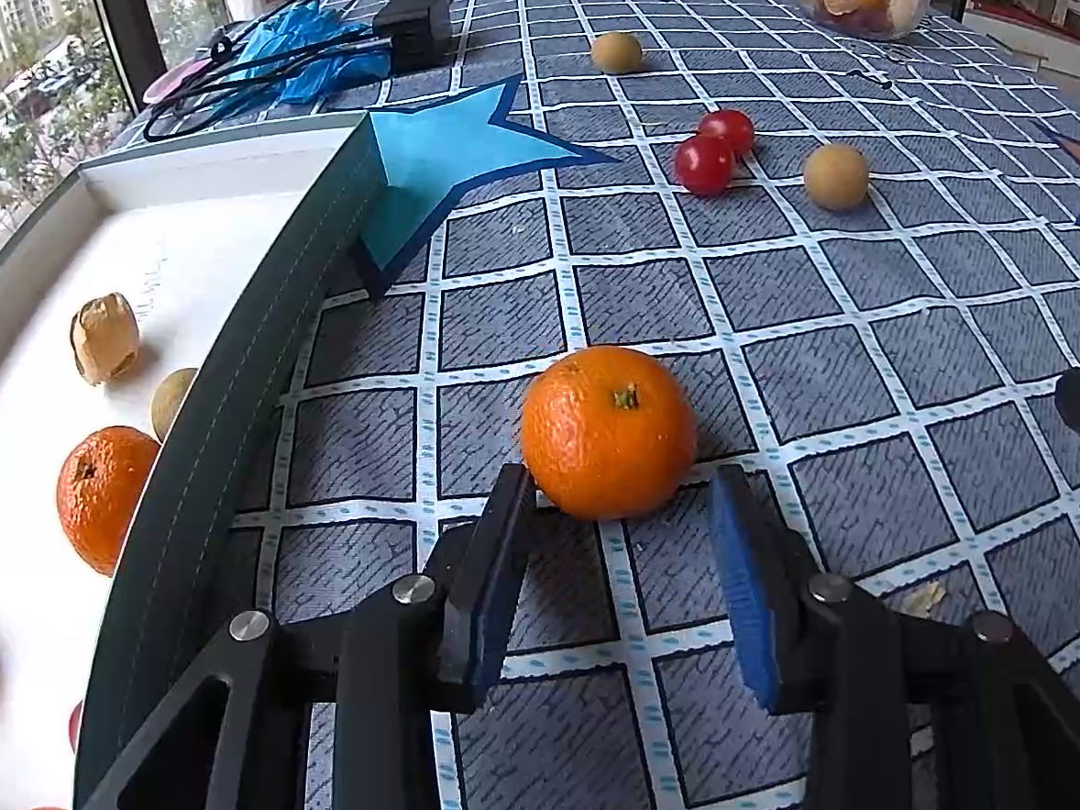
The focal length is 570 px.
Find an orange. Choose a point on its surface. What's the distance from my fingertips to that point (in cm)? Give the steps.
Where the fingertips would meet: pixel (620, 489), depth ≈ 13.1 cm
Orange: pixel (605, 417), depth ≈ 10.7 cm
Ahead = object depth − fingertip depth = 10.7 − 13.1 = -2.4 cm
Right of the fingertips ≈ -0.3 cm
Down from the fingertips ≈ -2.0 cm
Total distance = √(ahead² + right² + down²) = √((-2.4)² + (-0.3)² + (-2.0)²) = 3.1 cm
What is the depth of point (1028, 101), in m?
0.303
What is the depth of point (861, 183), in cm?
18.9
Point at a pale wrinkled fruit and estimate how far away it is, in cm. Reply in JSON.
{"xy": [172, 388], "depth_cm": 11.2}
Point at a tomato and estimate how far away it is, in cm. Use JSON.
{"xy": [702, 160], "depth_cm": 19.5}
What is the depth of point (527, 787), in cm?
8.3
